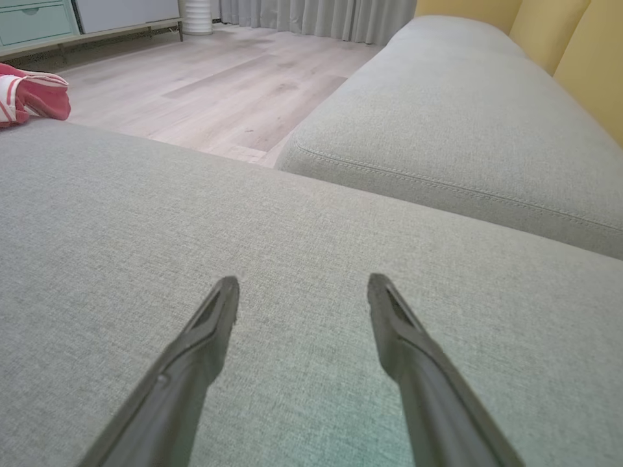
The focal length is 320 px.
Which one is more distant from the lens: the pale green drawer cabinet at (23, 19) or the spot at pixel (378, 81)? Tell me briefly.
Probably the pale green drawer cabinet at (23, 19).
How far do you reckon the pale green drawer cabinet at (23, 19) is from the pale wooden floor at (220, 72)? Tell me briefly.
Roughly 0.99 m in a straight line.
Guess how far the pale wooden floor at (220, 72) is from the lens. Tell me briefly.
Somewhere near 1.98 m.
